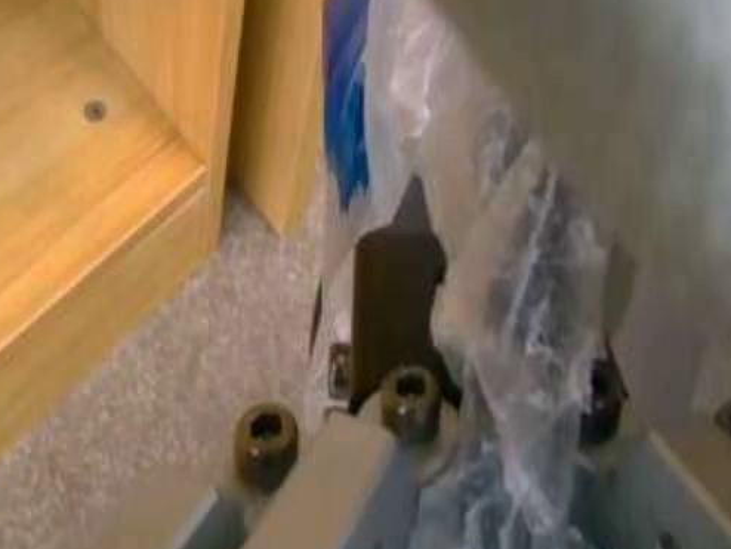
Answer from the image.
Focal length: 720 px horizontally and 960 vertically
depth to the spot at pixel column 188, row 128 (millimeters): 467
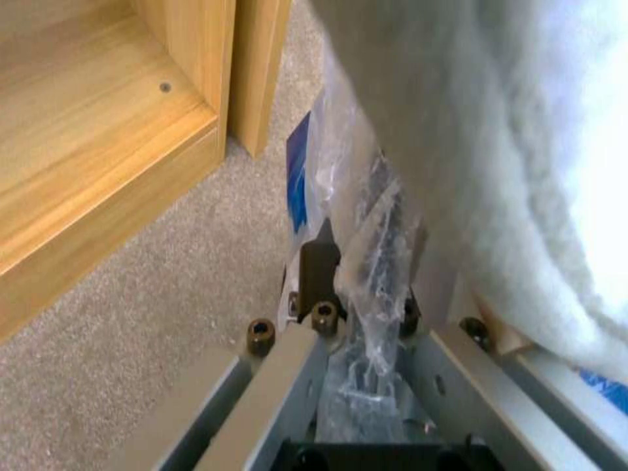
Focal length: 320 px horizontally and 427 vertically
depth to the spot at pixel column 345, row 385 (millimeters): 99
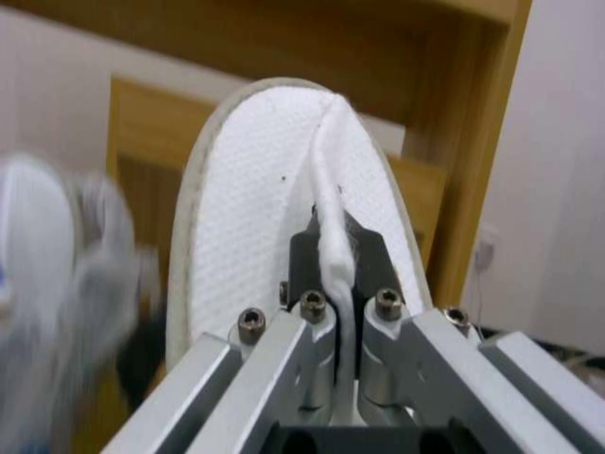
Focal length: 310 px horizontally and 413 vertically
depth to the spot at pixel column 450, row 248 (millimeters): 592
